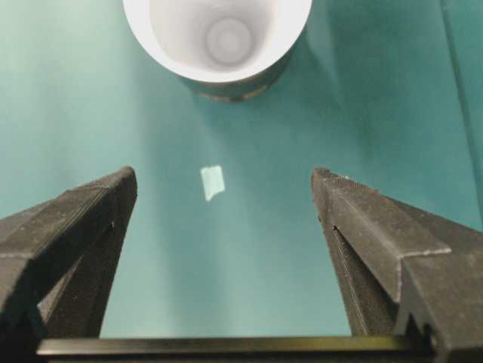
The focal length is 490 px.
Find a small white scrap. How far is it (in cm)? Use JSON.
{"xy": [212, 174], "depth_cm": 29.3}
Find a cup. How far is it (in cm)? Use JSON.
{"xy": [227, 47], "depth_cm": 28.4}
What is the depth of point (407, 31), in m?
0.29
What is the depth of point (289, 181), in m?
0.29
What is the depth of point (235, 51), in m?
0.28
